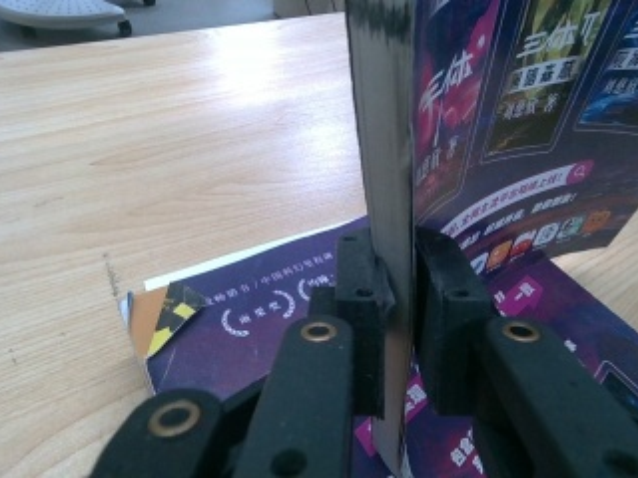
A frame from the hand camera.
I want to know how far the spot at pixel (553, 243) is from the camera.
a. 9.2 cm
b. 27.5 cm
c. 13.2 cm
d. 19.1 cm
d.
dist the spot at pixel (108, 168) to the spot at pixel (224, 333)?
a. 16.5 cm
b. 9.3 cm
a.
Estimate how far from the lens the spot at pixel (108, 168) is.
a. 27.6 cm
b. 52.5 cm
a.
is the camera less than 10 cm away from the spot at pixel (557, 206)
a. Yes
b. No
b.
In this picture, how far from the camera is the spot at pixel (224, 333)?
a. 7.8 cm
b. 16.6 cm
b.
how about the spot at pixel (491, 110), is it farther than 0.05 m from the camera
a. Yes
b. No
a.
